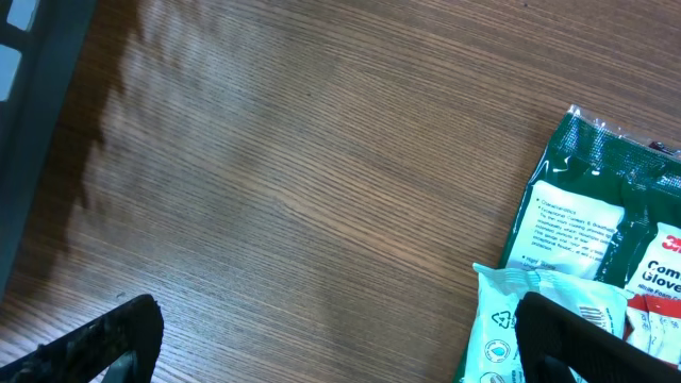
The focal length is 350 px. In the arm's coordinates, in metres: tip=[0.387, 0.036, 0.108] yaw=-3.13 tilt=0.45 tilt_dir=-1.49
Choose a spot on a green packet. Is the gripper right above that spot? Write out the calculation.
Green packet: at (597, 222)
Spot straight below the gripper: (347, 246)
Gap right in the picture ≈ 0.145 m
Gap up in the picture ≈ 0.016 m
Picture right, in the arm's axes = (cos(yaw), sin(yaw)) = (cos(-3.13), sin(-3.13)) = (-1.000, -0.012)
Picture up, in the arm's axes = (-sin(yaw), cos(yaw)) = (0.012, -1.000)
Move = gap right * picture right + gap up * picture up = 0.145 * (-1.000, -0.012) + 0.016 * (0.012, -1.000) = (-0.145, -0.018) m
Target = tip + move = (0.387, 0.036) + (-0.145, -0.018) = (0.242, 0.018) m
Length of the move = sqrt((-0.145)^2 + (-0.018)^2) = 0.146 m
Lined up (within 0.02 m)? 0.146 >= 0.02, so no
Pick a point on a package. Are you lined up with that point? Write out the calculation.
Package: at (594, 299)
Spot straight below the gripper: (347, 246)
Gap right in the picture ≈ 0.134 m
Gap up in the picture ≈ -0.024 m
Picture right, in the arm's axes = (cos(yaw), sin(yaw)) = (cos(-3.13), sin(-3.13)) = (-1.000, -0.012)
Picture up, in the arm's axes = (-sin(yaw), cos(yaw)) = (0.012, -1.000)
Move = gap right * picture right + gap up * picture up = 0.134 * (-1.000, -0.012) + (-0.024) * (0.012, -1.000) = (-0.134, 0.022) m
Target = tip + move = (0.387, 0.036) + (-0.134, 0.022) = (0.253, 0.058) m
Length of the move = sqrt((-0.134)^2 + 0.022^2) = 0.136 m
Lined up (within 0.02 m)? 0.136 >= 0.02, so no
